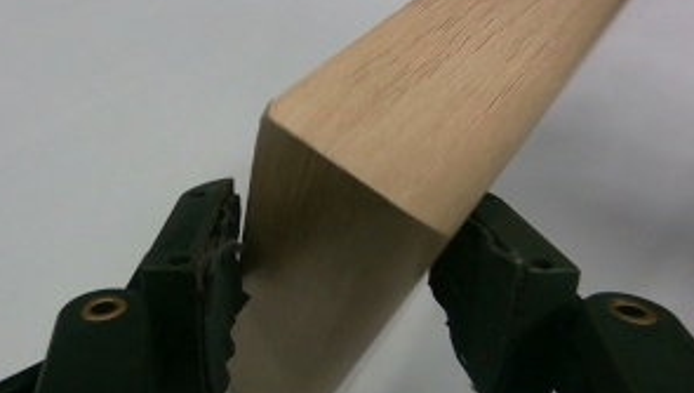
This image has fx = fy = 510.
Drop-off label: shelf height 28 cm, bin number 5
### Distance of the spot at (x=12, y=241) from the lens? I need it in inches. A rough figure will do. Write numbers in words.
Seven inches

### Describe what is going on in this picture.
A light brown wooden block with sharp edges is between two dark gripper fingers. The fingers have ragged inner pads and brass-coloured rings around holes. The background is a plain, pale grey surface.

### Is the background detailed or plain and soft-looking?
The background is plain and soft-looking, with smooth pale grey tones.

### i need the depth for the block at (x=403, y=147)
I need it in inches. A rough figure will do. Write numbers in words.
Three inches

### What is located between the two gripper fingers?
A wooden block is between the two gripper fingers.

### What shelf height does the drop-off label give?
The label gives a shelf height of 28 cm.

